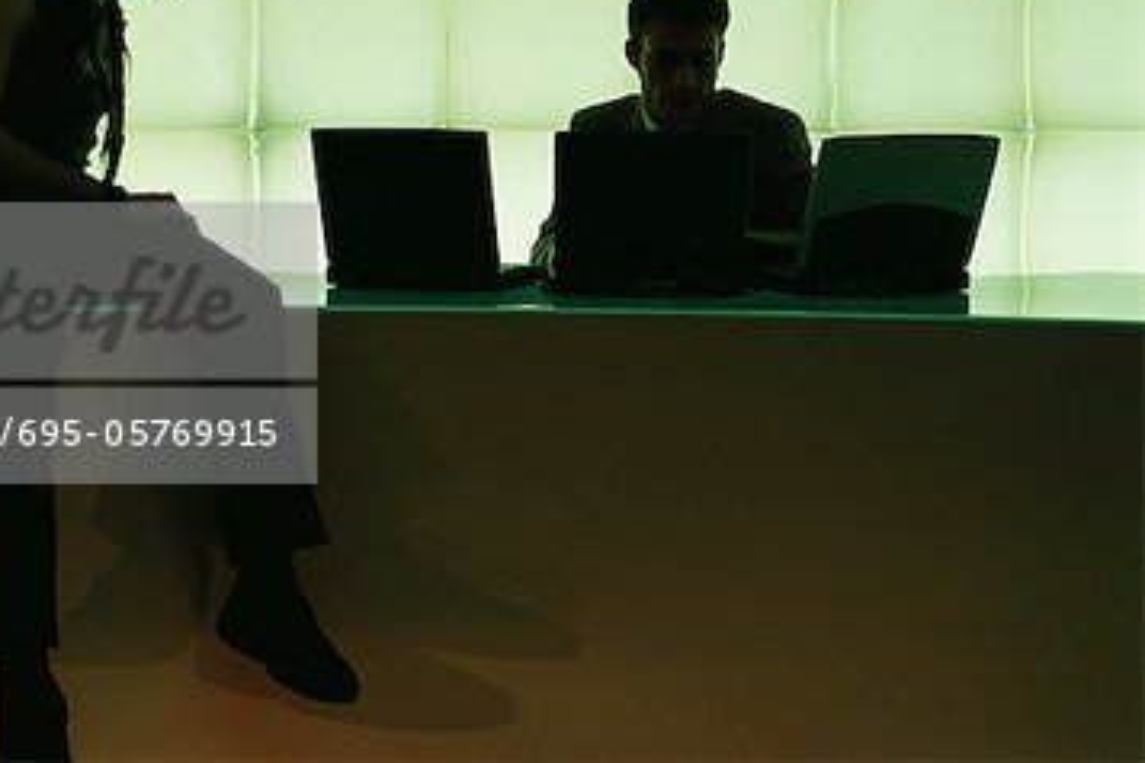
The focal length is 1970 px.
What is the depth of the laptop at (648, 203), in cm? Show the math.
Edges: (550, 215), (746, 215)
Actual span ≈ 26.8 cm
Span in the image = 746 - 550 = 196 px
Depth = focal length · actual span / span in the image = 1970 · 26.8 / 196 = 269.4 cm
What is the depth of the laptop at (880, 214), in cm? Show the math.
Edges: (762, 283), (969, 283)
Actual span ≈ 28.4 cm
Span in the image = 969 - 762 = 207 px
Depth = focal length · actual span / span in the image = 1970 · 28.4 / 207 = 270.3 cm
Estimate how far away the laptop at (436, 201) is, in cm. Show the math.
Edges: (326, 269), (534, 269)
Actual span ≈ 29.1 cm
Span in the image = 534 - 326 = 208 px
Depth = focal length · actual span / span in the image = 1970 · 29.1 / 208 = 275.6 cm
